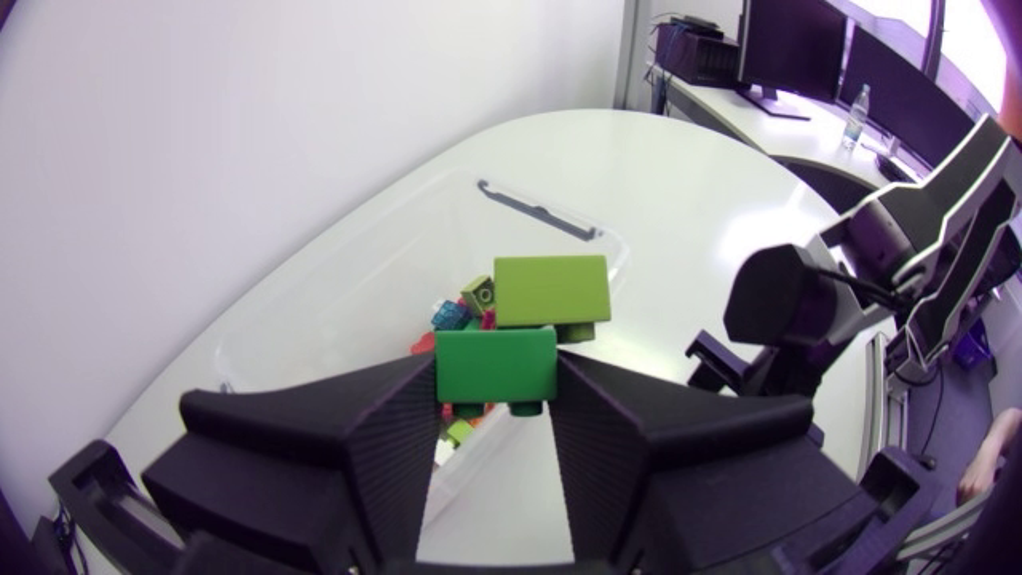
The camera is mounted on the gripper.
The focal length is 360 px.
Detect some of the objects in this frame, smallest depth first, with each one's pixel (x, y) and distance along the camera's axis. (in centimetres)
- clear plastic storage box: [372, 294]; 30.8 cm
- blue toy brick: [451, 317]; 37.8 cm

